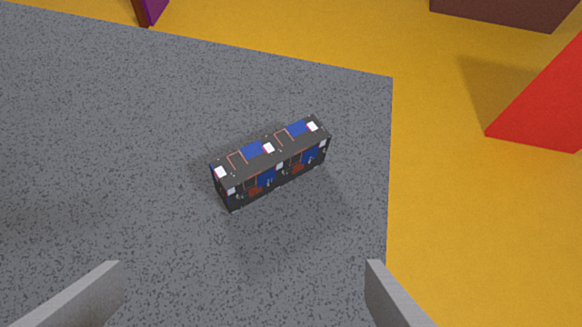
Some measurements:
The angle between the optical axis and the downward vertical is 31 deg.
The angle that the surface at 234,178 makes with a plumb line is 90 deg.
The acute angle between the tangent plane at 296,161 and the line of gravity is 0 deg.
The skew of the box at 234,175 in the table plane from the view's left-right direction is 34 deg.
